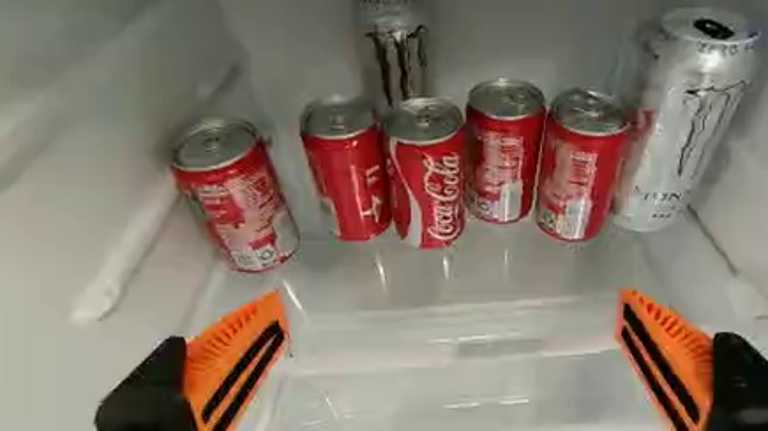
If a push sent the pale can near (221, 159) sliding toward the tall silver can near (700, 50), which direction would it head from the camera's viewpoint, right or left?
Answer: right
If the tall silver can near (700, 50) and the pale can near (221, 159) swapped places, which way would the tall silver can near (700, 50) have to move across the image, left or right?
Answer: left
